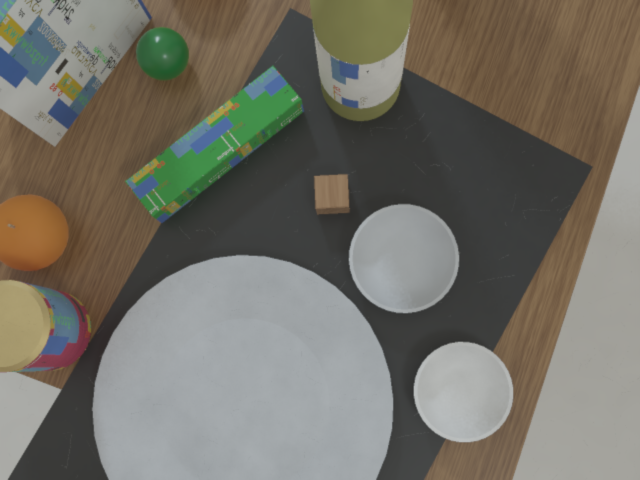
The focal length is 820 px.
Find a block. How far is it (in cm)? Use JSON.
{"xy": [331, 194], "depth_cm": 73.8}
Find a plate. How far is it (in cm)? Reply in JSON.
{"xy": [243, 380], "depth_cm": 74.3}
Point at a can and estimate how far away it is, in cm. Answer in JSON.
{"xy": [40, 328], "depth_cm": 65.1}
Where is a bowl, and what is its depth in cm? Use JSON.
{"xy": [463, 392], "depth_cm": 73.2}
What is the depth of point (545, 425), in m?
1.504
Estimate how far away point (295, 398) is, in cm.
73.9
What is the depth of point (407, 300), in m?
0.737
